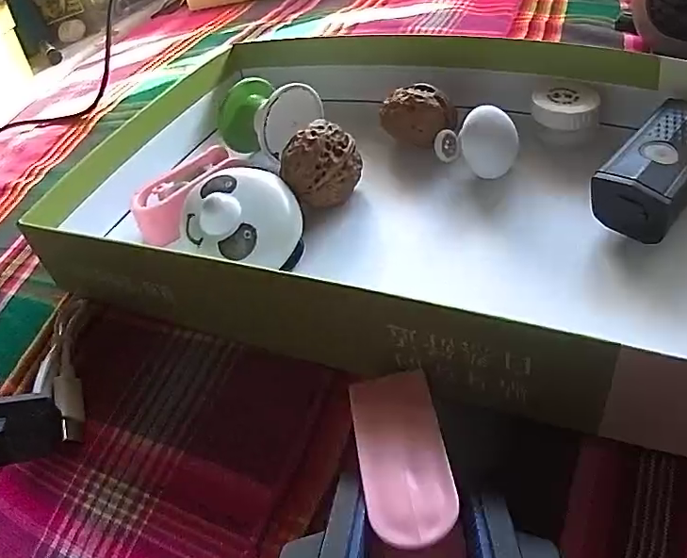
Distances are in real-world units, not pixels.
**How far is the point at (674, 179) away from the point at (39, 144)? Tell me briefly.**
14.9 inches

**Which is nearest the camera out of the point at (571, 407) and the point at (674, 179)? Tell me briefly.**
The point at (571, 407), I think.

**Is the point at (39, 144) nearer than 10 inches to the camera or not?**
Nope.

